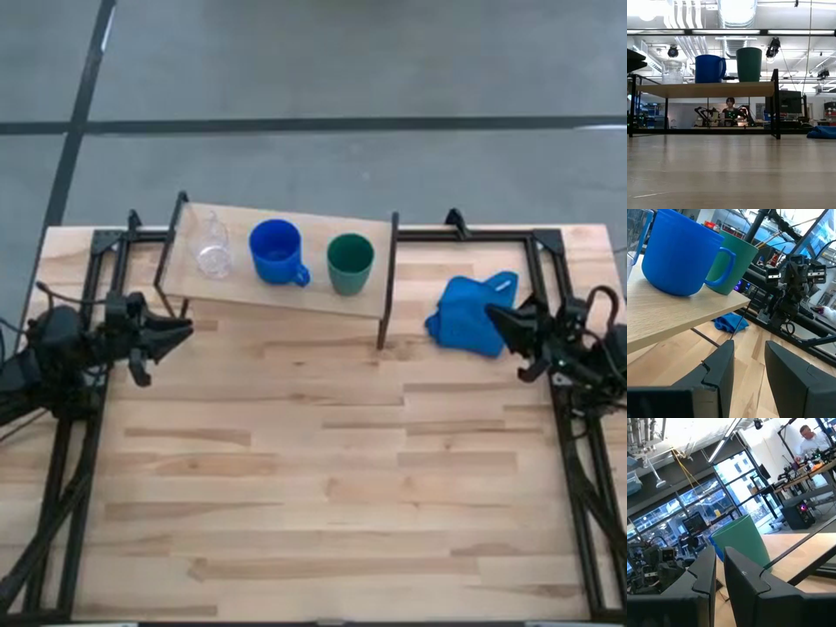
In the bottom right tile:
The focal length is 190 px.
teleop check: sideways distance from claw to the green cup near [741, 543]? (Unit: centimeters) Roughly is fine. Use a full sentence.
The lateral move that lines the hand up with the green cup near [741, 543] is 5 centimeters to the right.
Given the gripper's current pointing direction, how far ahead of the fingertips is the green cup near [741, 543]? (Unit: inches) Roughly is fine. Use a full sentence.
The approach depth from the fingertips to the green cup near [741, 543] is about 7 inches.
